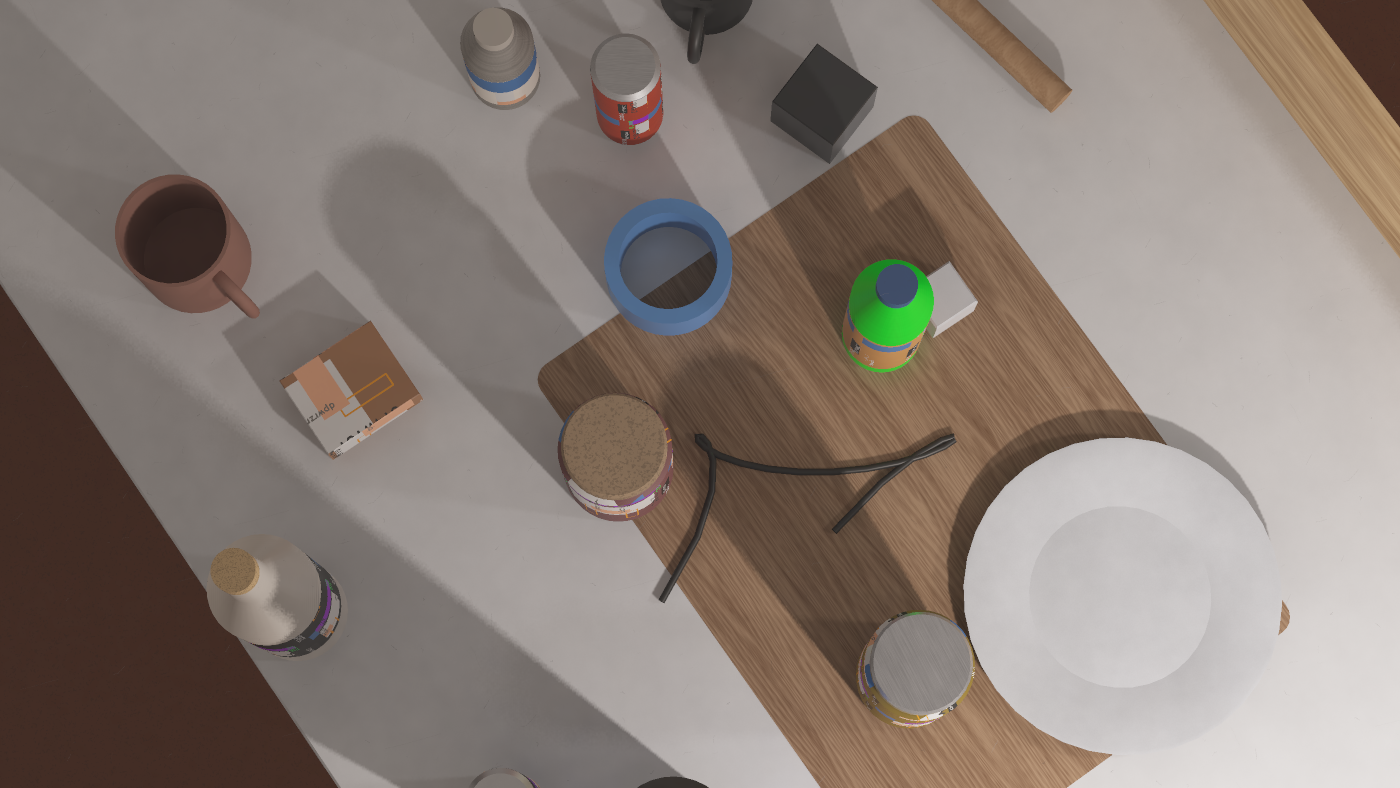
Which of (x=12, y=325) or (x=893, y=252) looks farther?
(x=12, y=325)

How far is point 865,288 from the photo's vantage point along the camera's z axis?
6.634ft

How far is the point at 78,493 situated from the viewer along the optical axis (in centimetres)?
301.7

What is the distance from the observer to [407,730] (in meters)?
2.116

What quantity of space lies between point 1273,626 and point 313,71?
2.850 feet

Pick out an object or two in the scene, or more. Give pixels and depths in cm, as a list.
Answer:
- jar (915, 669): 198.0 cm
- mug (704, 19): 217.0 cm

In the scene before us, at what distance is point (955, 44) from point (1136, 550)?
1.404 ft

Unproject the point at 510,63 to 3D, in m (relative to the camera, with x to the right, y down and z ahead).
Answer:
(-0.144, -0.251, 2.102)

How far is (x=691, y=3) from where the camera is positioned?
2.135 meters

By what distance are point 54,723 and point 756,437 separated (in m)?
1.150

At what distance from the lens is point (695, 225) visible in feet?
7.053

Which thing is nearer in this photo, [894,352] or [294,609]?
[294,609]

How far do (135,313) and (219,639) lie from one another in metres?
0.885

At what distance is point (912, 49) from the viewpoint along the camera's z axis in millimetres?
2207

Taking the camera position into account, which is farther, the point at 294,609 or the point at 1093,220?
the point at 1093,220

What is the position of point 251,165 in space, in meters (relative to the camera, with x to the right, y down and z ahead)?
(-0.356, -0.181, 2.192)

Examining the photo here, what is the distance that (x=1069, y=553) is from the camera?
2.134 meters

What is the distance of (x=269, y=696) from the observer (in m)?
2.980
